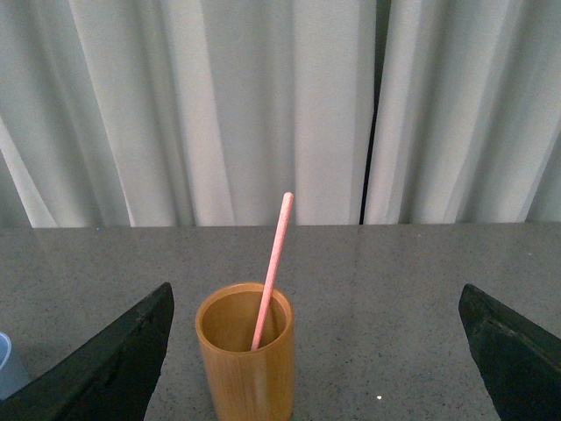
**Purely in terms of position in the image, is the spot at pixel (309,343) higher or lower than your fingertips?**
Lower

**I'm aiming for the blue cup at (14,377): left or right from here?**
Left

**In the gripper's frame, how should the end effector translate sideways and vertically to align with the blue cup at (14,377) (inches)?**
9.5 inches to the left, 8.1 inches down

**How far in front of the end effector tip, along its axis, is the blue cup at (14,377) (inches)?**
4.5 inches

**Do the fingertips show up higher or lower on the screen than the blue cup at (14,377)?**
Higher

